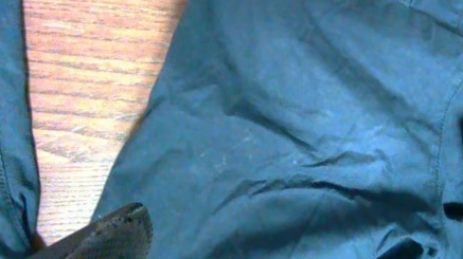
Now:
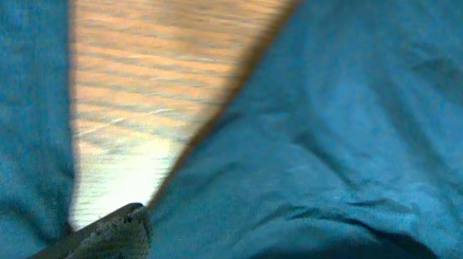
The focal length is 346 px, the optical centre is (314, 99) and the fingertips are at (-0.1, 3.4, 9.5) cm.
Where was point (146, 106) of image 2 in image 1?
[107, 112]
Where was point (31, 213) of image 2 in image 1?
out of view
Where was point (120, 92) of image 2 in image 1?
[79, 99]
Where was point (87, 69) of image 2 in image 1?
[44, 77]
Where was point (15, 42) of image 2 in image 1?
out of view
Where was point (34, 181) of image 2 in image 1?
out of view
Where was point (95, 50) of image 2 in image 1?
[51, 57]
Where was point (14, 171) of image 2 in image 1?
out of view
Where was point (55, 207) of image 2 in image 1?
[16, 220]
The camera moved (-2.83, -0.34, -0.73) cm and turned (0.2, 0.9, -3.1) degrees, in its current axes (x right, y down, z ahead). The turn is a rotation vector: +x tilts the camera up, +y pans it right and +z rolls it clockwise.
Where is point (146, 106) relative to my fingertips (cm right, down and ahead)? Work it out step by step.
Same point in image 1: (107, 112)
Lens distortion: small
Corrected for the turn = (107, 112) rotated by (-0.2, -0.9, 3.1) degrees = (99, 102)
Shift in x = 99 - 146 = -47 px
Pixels from centre = 99 - 314 = -215 px
Depth = (focal length * move right - pixels from centre * move ahead) / shift = (346 * (-2.83) - (-215) * (-0.73)) / (-47) = (-979.18 - 156.95) / (-47) = -1136.13 / (-47) = 24.2 cm
Right of the camera = (x - centre x) * depth / focal length = (146 - 314) * 24.2 / 346 = -11.8 cm
Down from the camera = (y - centre y) * depth / focal length = (106 - 99) * 24.2 / 346 = 0.5 cm
From the fingertips = (right, down, depth) - fingertips = (-11.8, 0.5, 24.2) - (-0.1, 3.4, 9.5) = (-11.7, -2.9, 14.7) cm
Between the fingers? no
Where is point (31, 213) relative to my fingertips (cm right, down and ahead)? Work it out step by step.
Same point in image 1: out of view, so can't triangulate
Depth ~ 20.9 cm
Right of the camera ~ -17.4 cm
Down from the camera ~ 7.0 cm
From the fingertips = (right, down, depth) - fingertips = (-17.4, 7.0, 20.9) - (-0.1, 3.4, 9.5) = (-17.3, 3.6, 11.4) cm
Between the fingers? no
